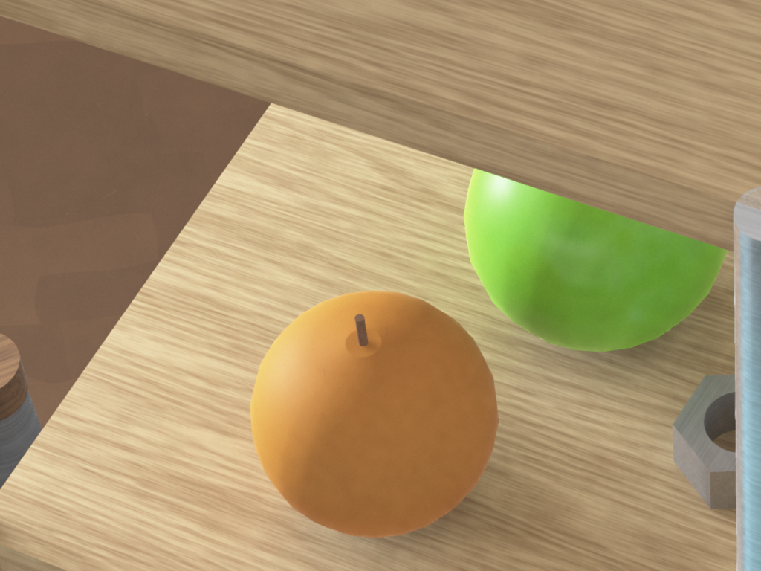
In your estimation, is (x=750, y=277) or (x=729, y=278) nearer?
(x=750, y=277)

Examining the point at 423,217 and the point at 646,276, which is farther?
the point at 423,217

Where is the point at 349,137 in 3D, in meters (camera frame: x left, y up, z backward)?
(0.009, 0.044, -0.932)

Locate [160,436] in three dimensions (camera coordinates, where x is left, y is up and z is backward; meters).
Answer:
(0.061, -0.042, -0.867)

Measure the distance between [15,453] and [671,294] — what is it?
0.389 metres

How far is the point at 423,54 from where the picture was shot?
621 mm

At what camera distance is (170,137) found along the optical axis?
2885 millimetres

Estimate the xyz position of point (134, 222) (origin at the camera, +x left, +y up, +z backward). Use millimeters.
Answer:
(221, 57, -2822)

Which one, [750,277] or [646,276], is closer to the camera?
[750,277]

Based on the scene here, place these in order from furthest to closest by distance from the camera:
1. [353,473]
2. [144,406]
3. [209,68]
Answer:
[144,406] → [353,473] → [209,68]

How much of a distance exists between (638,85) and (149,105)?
2322 millimetres

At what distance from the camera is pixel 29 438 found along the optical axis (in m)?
1.156

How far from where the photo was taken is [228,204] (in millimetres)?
919

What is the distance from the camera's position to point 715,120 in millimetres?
603

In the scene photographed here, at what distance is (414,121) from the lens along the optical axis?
618 millimetres

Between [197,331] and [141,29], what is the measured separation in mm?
258

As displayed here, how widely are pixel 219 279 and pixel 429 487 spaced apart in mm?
126

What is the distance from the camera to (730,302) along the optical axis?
878 mm

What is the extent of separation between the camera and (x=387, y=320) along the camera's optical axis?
809 mm

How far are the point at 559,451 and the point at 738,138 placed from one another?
0.263 metres

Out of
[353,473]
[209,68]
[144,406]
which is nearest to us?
[209,68]

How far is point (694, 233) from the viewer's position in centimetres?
60.2
